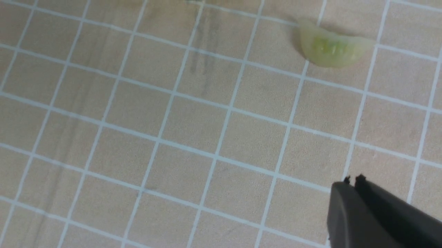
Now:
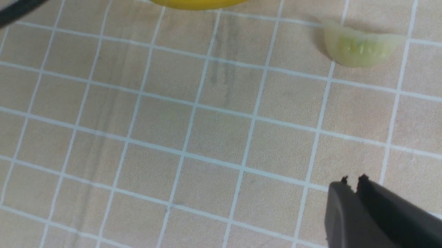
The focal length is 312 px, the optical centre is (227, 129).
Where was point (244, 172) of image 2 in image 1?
[217, 161]
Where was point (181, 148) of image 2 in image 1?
[156, 135]
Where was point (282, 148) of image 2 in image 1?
[255, 139]
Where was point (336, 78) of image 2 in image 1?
[309, 76]
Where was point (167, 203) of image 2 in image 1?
[139, 188]
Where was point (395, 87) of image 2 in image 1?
[362, 88]
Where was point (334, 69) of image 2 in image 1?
[307, 68]
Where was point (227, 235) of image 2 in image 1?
[196, 221]
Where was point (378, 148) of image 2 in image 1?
[343, 144]
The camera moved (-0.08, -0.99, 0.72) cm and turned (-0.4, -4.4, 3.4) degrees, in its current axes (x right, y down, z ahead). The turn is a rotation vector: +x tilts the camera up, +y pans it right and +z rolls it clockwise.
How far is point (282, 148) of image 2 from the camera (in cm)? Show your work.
In image 1: (255, 139)
Lens distortion: small
With the camera's turn undone = (255, 139) rotated by (0.4, 4.4, -3.4) degrees = (280, 134)
Shift in y = 134 - 148 = -14 px
Pixels from centre = 134 - 129 = 5 px
Depth = (focal length · move down - pixels from centre · move ahead) / shift = (312 · (-0.99) - 5 · 0.72) / (-14) = (-308.88 - 3.6) / (-14) = -312.48 / (-14) = 22.3 cm
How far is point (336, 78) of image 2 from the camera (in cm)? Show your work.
In image 1: (309, 76)
Lens distortion: small
With the camera's turn undone = (309, 76) rotated by (0.4, 4.4, -3.4) degrees = (332, 67)
Shift in y = 67 - 78 = -11 px
Pixels from centre = 67 - 129 = -62 px
Depth = (focal length · move down - pixels from centre · move ahead) / shift = (312 · (-0.99) - (-62) · 0.72) / (-11) = (-308.88 - (-44.64)) / (-11) = -264.24 / (-11) = 24.0 cm
